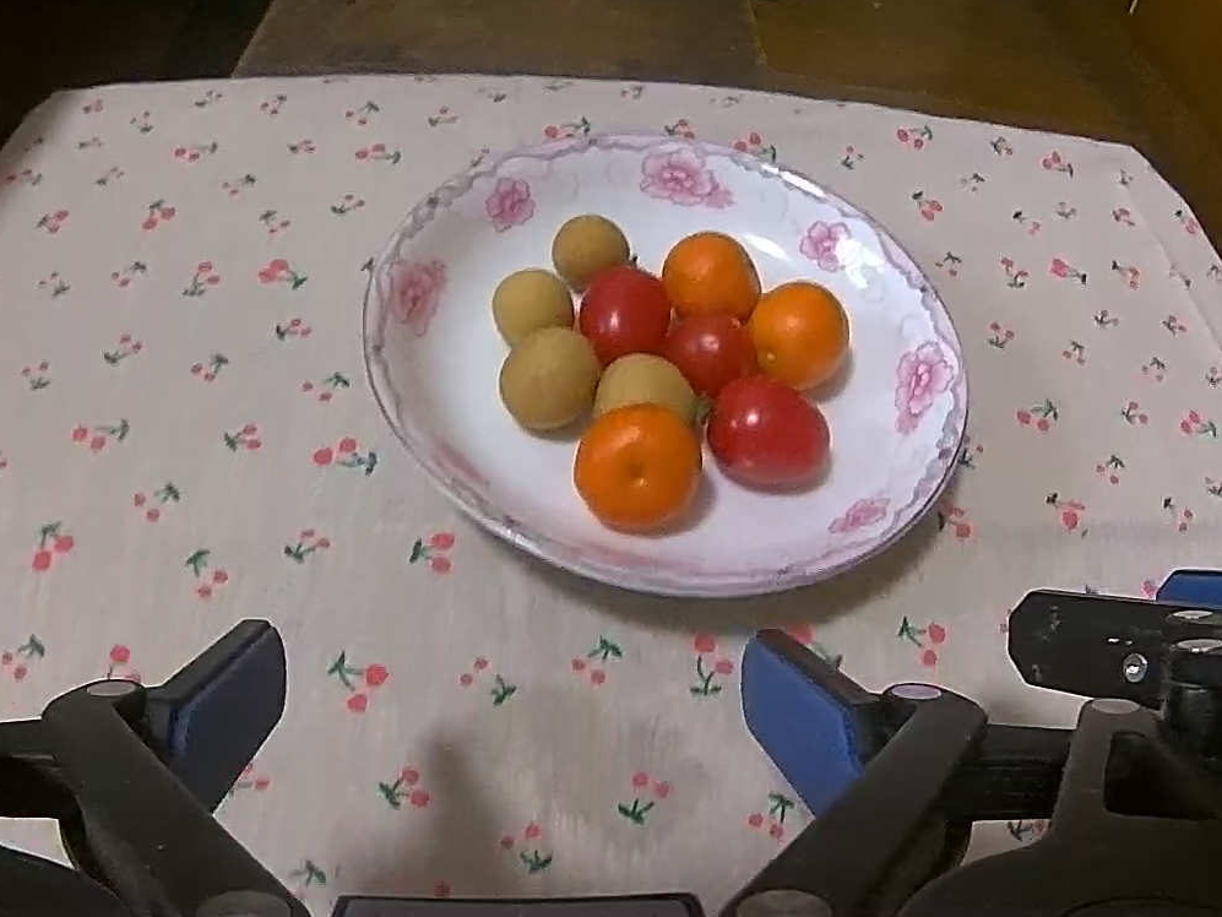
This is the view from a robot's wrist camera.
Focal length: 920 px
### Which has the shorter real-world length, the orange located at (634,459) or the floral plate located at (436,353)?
The orange.

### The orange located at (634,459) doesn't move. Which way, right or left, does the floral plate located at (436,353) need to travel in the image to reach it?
Right.

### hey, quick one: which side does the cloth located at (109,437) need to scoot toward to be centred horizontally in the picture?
Right.

